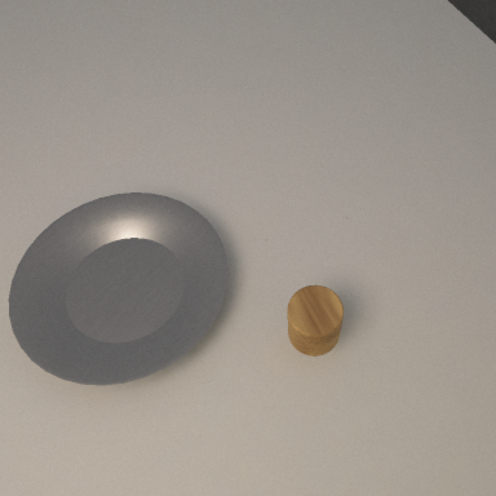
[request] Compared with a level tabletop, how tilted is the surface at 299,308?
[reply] about 0 deg
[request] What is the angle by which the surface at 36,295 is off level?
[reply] about 21 deg
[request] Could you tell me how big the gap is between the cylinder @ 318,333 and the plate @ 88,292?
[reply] about 4.7 centimetres
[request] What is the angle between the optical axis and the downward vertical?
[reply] about 31 deg
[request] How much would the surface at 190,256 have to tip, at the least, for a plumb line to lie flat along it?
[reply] about 64 deg
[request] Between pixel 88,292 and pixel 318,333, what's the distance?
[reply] about 17.5 centimetres
